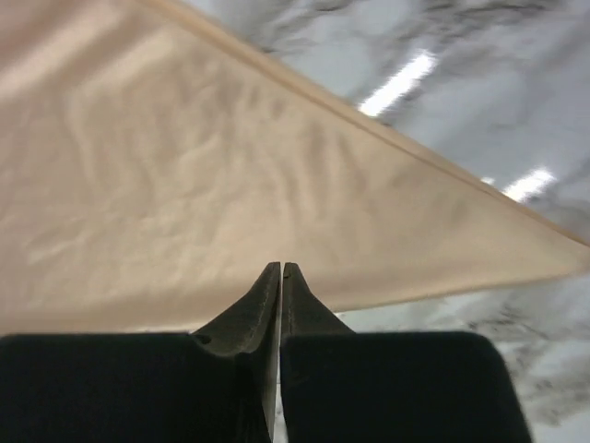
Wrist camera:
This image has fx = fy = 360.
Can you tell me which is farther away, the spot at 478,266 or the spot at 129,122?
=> spot at 129,122
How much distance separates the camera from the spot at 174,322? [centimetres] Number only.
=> 30.5
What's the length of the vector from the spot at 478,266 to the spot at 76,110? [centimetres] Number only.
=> 31.3
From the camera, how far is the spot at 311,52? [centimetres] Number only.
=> 22.3
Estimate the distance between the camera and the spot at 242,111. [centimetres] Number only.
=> 24.4
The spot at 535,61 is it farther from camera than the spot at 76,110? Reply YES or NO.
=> NO
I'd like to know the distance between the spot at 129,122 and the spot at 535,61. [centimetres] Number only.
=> 26.5
